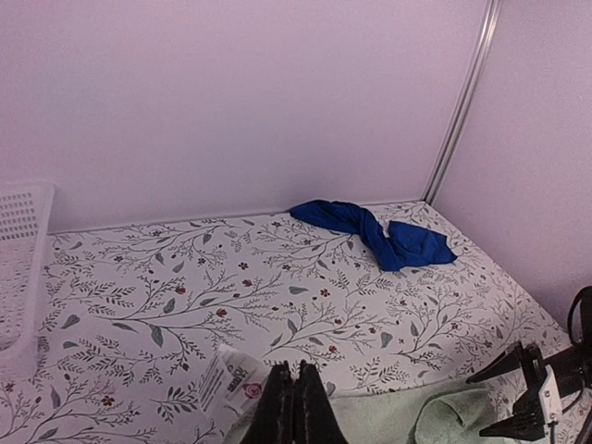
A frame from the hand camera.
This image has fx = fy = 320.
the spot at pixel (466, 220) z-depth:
81.0 cm
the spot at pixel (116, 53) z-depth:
38.8 cm
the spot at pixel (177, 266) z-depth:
48.4 cm
